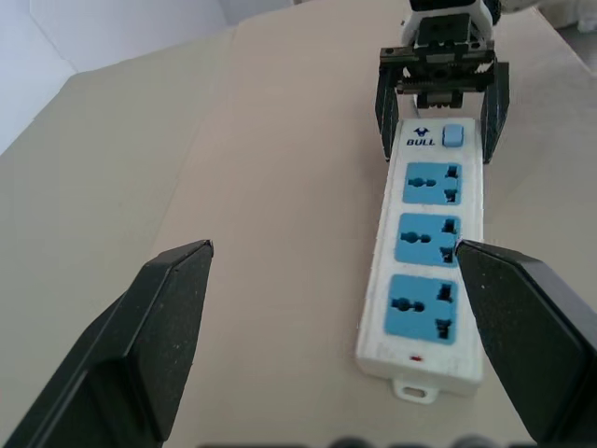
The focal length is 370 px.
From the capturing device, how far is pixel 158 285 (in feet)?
0.232

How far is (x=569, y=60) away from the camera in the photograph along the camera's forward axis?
31.2 centimetres

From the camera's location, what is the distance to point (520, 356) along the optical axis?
73 mm

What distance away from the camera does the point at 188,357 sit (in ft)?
0.267

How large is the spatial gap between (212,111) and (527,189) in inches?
14.70

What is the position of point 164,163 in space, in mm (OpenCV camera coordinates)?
(-156, -73, 426)

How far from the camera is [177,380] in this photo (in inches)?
2.93

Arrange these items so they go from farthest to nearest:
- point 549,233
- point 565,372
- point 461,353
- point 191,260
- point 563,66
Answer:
point 563,66, point 549,233, point 461,353, point 191,260, point 565,372

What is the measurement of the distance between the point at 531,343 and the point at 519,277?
1.3 centimetres

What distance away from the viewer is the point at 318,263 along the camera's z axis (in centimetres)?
26.3

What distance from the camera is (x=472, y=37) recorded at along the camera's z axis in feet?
0.807

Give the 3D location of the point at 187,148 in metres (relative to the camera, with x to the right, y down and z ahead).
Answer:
(-0.130, -0.091, 0.431)

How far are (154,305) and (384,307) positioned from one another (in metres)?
0.145

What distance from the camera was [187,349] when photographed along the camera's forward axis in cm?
8.0

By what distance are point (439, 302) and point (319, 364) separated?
8.0cm

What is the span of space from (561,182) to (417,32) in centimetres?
14.3

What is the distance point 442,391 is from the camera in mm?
188

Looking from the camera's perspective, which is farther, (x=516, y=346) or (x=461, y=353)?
(x=461, y=353)

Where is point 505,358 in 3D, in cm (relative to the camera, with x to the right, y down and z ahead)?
(4.5, 2.9, 7.9)

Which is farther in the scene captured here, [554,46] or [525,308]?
[554,46]

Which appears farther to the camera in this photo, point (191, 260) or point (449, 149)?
point (449, 149)

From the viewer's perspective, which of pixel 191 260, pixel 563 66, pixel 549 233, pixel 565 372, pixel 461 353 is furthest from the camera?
pixel 563 66

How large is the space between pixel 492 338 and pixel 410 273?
0.369 feet
